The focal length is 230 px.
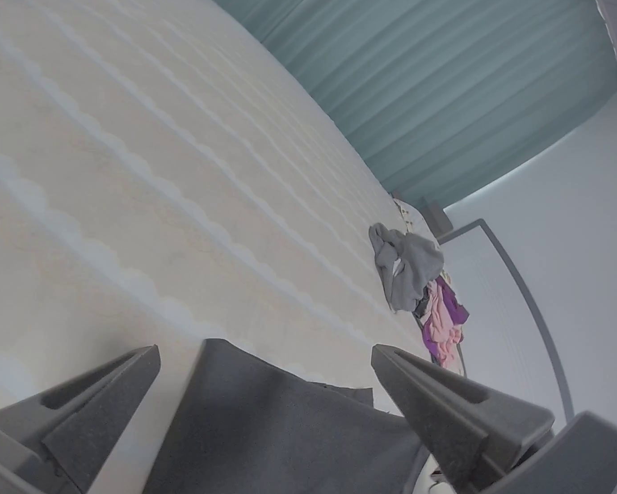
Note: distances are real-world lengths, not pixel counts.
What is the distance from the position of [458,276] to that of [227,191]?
1.435 meters

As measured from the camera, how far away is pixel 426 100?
1.221m

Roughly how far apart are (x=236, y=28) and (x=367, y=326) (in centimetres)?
105.1

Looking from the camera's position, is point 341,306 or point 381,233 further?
point 381,233

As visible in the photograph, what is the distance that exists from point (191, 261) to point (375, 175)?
1.639 m

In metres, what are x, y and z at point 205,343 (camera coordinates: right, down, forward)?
(-0.064, 0.063, 0.133)

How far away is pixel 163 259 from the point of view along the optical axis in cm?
13.2

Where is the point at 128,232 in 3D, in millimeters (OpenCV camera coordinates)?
(-112, -9, 117)

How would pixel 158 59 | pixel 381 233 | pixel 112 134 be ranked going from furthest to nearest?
pixel 381 233 → pixel 158 59 → pixel 112 134

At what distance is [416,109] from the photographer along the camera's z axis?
4.155ft

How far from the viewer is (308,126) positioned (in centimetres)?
60.9

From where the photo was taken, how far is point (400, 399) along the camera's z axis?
7.8 centimetres

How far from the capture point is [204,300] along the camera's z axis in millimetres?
146

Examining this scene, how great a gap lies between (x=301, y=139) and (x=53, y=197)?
47.3 centimetres

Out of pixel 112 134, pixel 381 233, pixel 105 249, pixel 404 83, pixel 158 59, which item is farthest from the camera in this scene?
pixel 404 83

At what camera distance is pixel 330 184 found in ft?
1.587

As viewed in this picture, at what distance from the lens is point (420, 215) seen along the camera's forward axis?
1.274 metres

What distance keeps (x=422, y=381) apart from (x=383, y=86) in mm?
1560

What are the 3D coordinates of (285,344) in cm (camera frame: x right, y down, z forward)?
(-1.8, 8.3, 18.9)

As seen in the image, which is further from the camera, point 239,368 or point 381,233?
point 381,233

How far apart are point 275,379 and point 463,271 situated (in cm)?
144.4

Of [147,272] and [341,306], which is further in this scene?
[341,306]

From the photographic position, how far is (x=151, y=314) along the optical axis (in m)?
0.112
